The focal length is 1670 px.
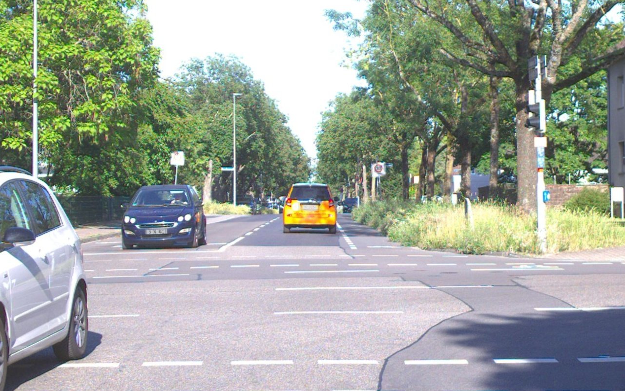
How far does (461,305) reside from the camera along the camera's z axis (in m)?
19.6

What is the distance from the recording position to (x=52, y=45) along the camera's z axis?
52157 mm

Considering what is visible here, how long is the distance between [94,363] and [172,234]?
23.7 meters

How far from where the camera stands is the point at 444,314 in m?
18.6

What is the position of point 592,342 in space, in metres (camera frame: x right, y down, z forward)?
(2.48, 1.30, 14.80)

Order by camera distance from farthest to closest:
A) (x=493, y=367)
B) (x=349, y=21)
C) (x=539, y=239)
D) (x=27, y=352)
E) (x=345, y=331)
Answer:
(x=349, y=21) > (x=539, y=239) > (x=345, y=331) > (x=493, y=367) > (x=27, y=352)

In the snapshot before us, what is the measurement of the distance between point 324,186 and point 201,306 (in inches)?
1272

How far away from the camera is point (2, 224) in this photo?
12.8m

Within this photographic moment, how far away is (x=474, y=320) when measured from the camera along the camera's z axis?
17.4m

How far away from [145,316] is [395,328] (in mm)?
3292

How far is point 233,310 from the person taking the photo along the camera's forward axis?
1916 centimetres

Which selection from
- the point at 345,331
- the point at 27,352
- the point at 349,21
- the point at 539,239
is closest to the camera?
the point at 27,352

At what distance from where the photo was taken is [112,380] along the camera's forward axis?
12517 millimetres

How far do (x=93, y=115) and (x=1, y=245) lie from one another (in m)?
42.0

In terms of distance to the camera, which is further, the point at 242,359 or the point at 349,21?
the point at 349,21

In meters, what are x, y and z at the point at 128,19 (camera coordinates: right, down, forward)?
(-5.72, -5.41, 52.13)

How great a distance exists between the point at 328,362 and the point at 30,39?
39718 millimetres

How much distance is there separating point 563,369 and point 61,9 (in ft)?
135

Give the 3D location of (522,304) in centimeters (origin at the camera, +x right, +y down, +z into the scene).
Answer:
(247, 128, 1963)

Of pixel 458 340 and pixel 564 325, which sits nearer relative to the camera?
pixel 458 340

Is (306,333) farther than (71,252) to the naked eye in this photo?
Yes

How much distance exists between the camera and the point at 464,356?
547 inches

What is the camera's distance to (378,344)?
15.0m
